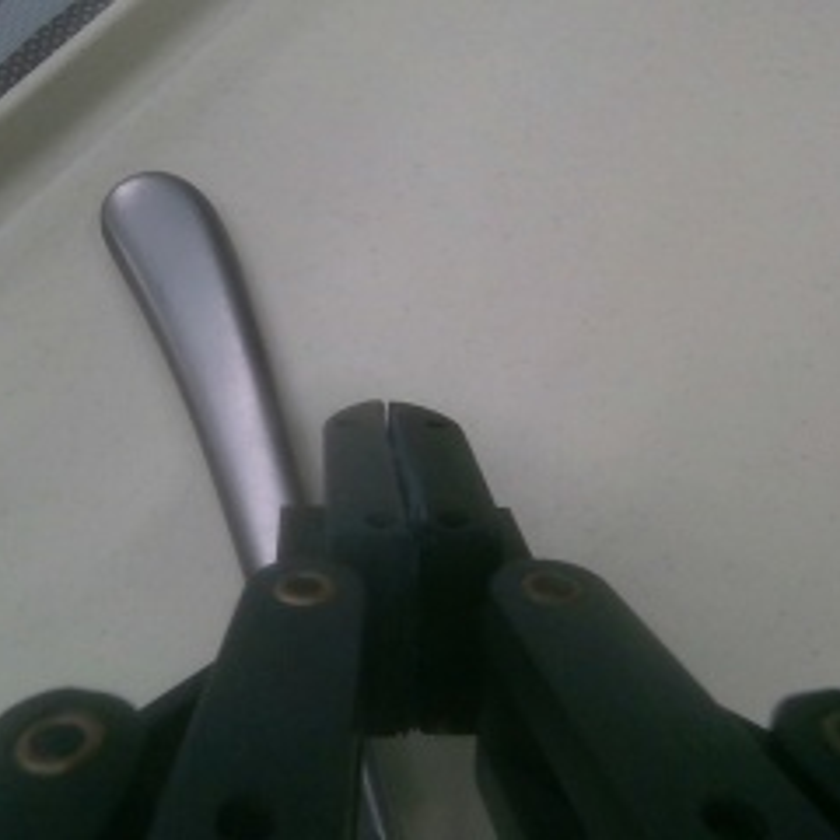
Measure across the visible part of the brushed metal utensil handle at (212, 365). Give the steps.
Physical size ≈ 1.4 cm
Opposite edges: (176, 381), (259, 346)
Size in pixels = sqrt((259 - 176)^2 + (381 - 346)^2) = 90 px
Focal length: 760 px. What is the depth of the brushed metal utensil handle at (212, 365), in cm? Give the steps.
Depth = focal length * physical size / size in pixels = 760 * 1.4 / 90 = 11.8 cm
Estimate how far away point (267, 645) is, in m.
0.06
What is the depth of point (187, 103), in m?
0.14
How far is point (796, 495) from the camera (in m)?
0.11
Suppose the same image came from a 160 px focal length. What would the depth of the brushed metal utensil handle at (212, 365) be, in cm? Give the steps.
Depth = focal length * physical size / size in pixels = 160 * 1.4 / 90 = 2.5 cm
